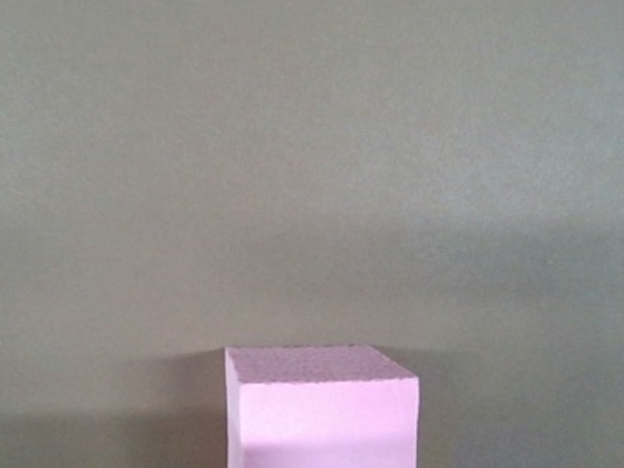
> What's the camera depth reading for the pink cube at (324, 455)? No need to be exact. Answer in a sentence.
From where the picture was taken, the pink cube at (324, 455) is about 8in away.
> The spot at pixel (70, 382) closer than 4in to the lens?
No.
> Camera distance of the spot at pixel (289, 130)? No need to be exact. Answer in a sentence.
The spot at pixel (289, 130) has a depth from the camera of 10in.
